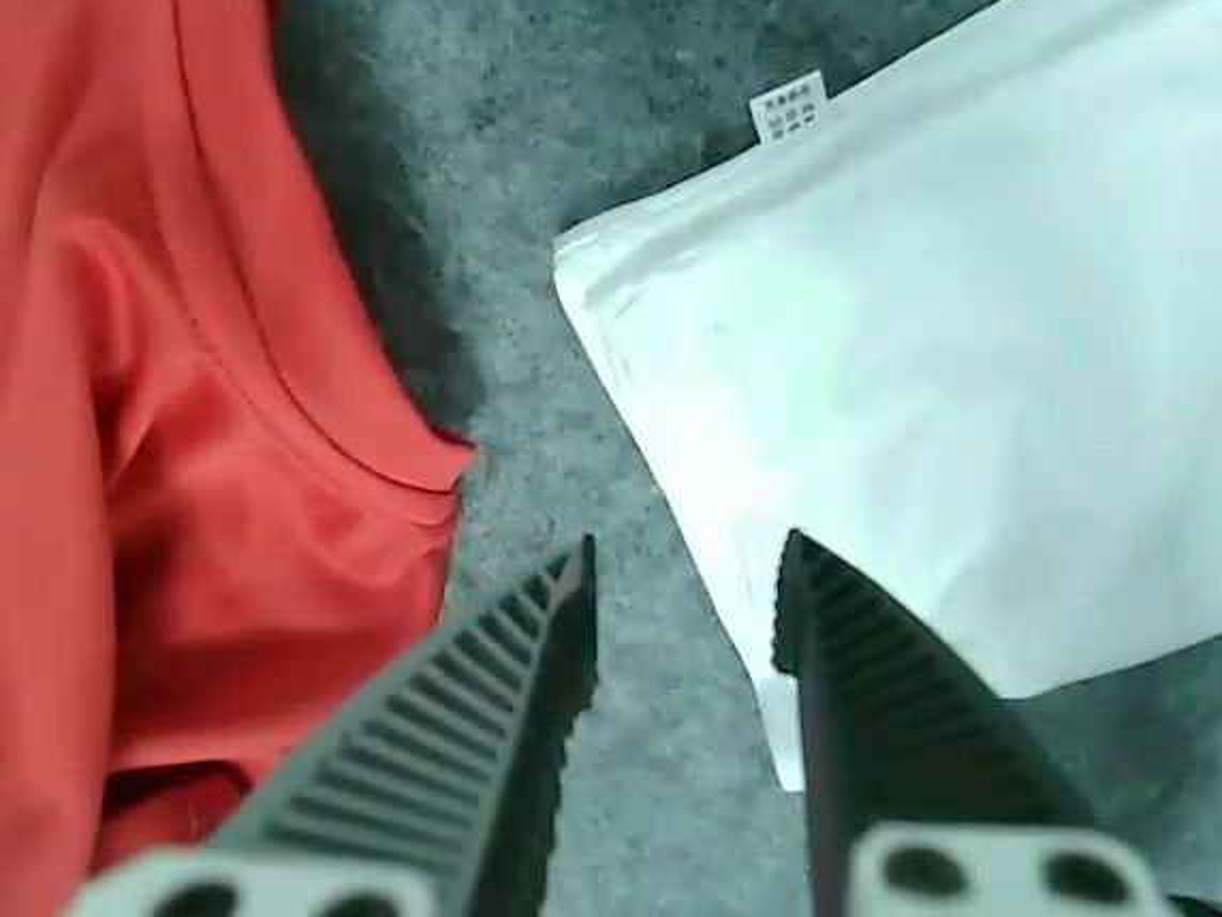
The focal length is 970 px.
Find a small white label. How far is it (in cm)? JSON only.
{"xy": [791, 105], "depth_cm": 16.6}
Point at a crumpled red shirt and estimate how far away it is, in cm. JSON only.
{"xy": [174, 428], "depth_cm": 15.0}
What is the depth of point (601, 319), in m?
0.182
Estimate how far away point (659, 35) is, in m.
0.161
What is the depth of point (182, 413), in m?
0.148
